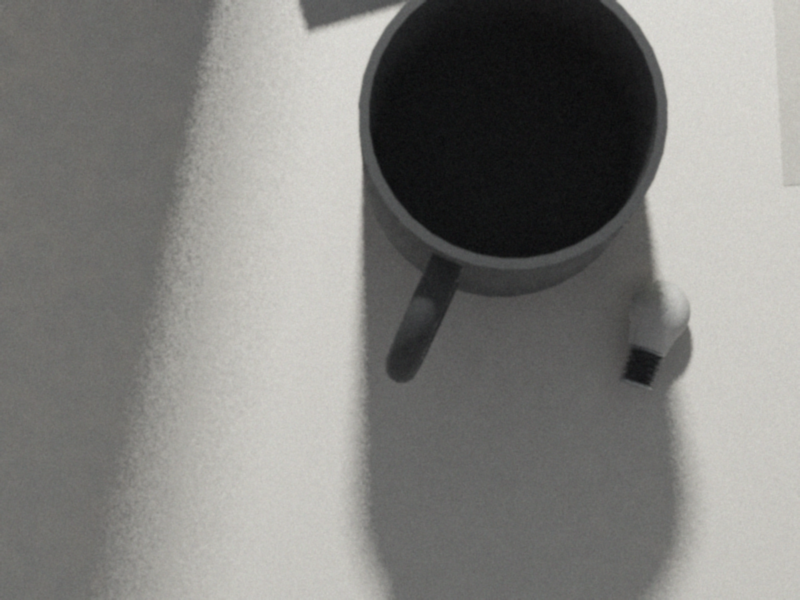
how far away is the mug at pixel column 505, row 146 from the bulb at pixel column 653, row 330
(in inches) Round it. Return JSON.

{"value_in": 3}

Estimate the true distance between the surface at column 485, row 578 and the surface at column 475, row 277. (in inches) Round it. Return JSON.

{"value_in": 4}

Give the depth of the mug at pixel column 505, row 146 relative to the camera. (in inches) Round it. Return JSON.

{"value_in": 39}

